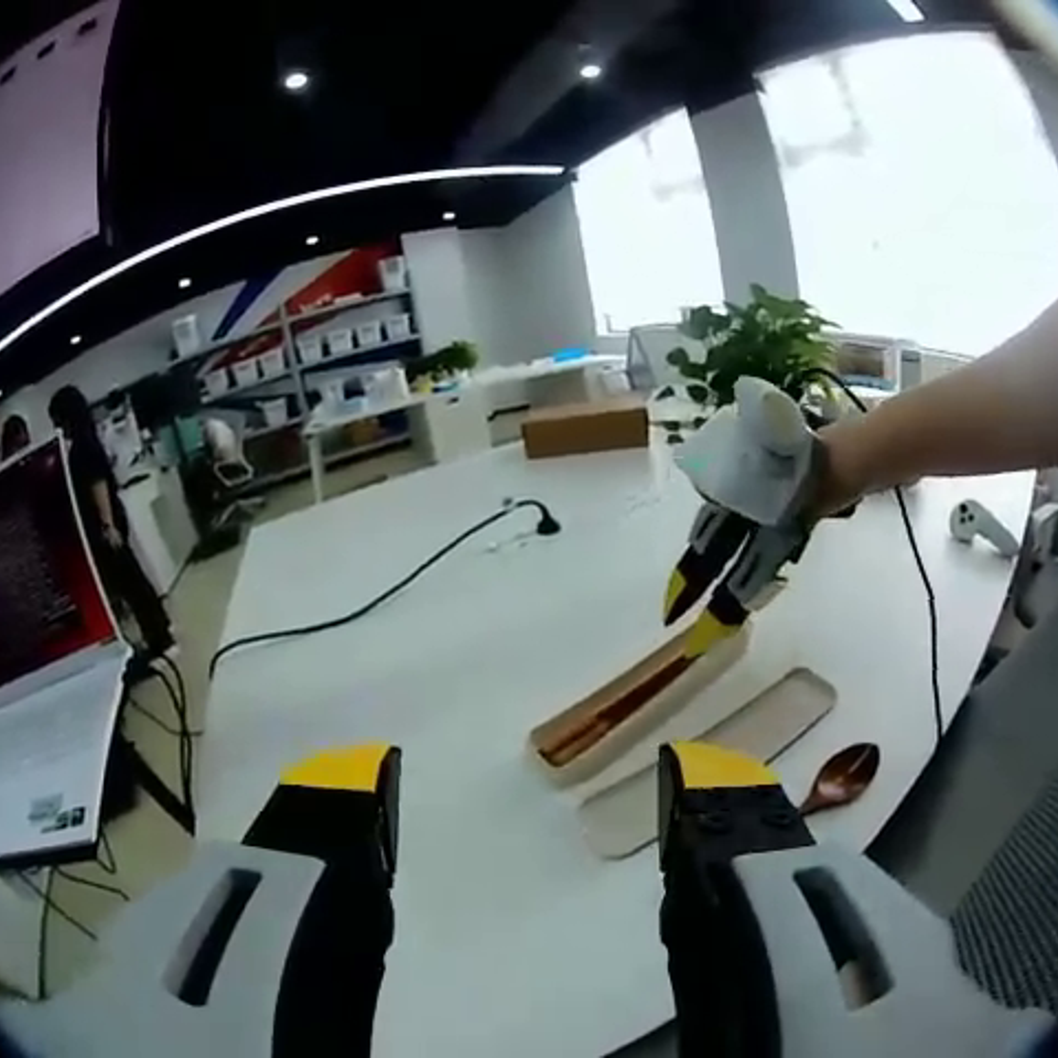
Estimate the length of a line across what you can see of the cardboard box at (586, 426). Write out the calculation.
Physical span ≈ 29.9 cm
Endpoints: (522, 434), (647, 419)
Apparent span = √((647 - 522)² + (434 - 419)²) = 126 px
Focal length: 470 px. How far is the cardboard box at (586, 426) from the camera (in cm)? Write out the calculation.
Distance from the camera = focal length · physical span / apparent span = 470 · 29.9 / 126 = 111.5 cm
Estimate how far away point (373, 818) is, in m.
0.075
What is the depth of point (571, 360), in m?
3.515
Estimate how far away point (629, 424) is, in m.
1.068
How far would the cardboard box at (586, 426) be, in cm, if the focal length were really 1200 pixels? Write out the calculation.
Distance from the camera = focal length · physical span / apparent span = 1200 · 29.9 / 126 = 284.8 cm
